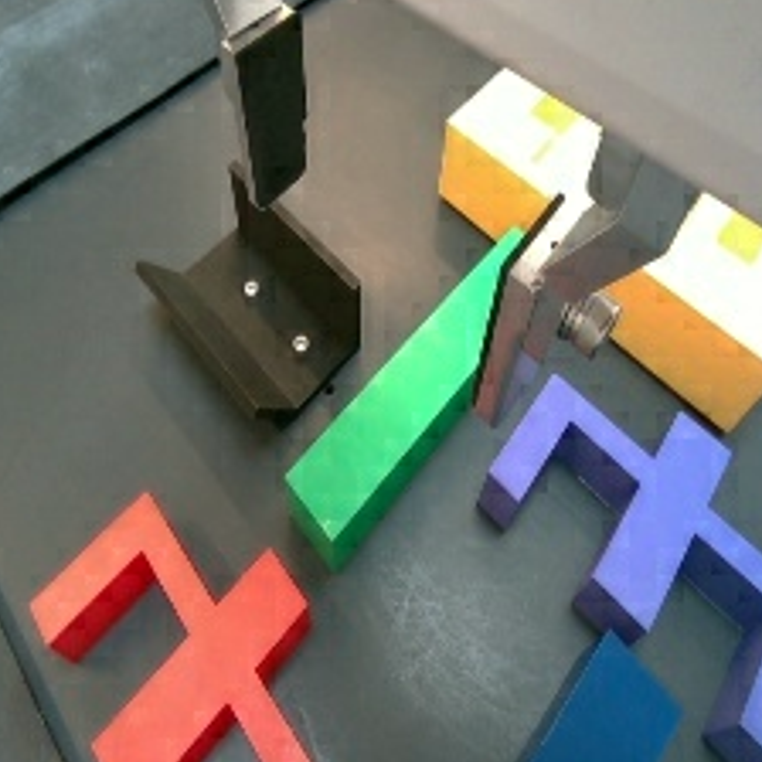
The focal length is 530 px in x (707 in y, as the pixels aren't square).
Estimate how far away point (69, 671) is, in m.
0.267
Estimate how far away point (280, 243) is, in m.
0.349
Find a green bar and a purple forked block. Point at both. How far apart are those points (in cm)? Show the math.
Green bar: at (345, 481), depth ~ 27.2 cm
Purple forked block: at (668, 528), depth ~ 26.7 cm
Offset in the image plane ~ 16.5 cm
Depth offset = 27.2 - 26.7 = 0.5 cm
Total distance = sqrt(offset in the image plane**2 + depth offset**2) = sqrt(16.5**2 + 0.5**2) = 16.5 cm
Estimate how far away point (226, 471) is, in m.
0.315
